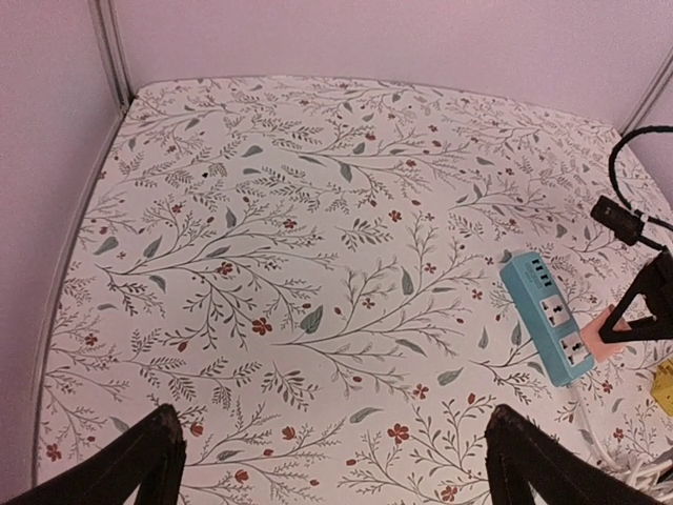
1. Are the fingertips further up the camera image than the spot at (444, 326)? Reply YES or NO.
NO
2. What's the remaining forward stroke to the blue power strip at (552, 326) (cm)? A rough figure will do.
21 centimeters
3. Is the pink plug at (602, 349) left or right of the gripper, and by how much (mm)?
259 millimeters right
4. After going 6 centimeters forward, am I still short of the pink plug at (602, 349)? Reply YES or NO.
YES
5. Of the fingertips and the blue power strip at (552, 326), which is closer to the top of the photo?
The blue power strip at (552, 326)
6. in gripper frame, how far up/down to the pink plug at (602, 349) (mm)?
117 millimeters down
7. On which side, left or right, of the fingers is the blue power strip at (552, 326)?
Right
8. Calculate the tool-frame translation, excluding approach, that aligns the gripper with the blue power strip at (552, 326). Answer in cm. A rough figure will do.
24 centimeters right; 13 centimeters down
